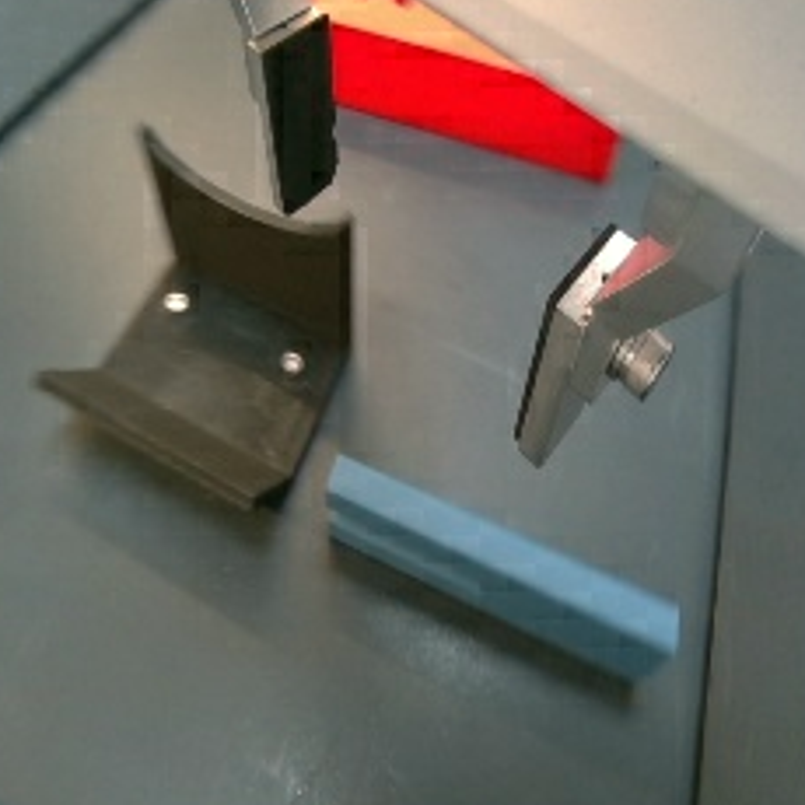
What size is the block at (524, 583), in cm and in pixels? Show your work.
Physical size ≈ 14.7 cm
Opposite edges: (329, 494), (672, 652)
Size in the image = √((672 − 329)² + (652 − 494)²) = 378 px
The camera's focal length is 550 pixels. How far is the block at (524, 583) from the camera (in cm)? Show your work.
Distance = focal length × physical size / size in the image = 550 × 14.7 / 378 = 21.4 cm
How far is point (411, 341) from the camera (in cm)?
32.4
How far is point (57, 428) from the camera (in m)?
0.287
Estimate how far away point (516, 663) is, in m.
0.247
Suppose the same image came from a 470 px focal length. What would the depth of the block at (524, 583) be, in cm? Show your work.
Distance = focal length × physical size / size in the image = 470 × 14.7 / 378 = 18.3 cm
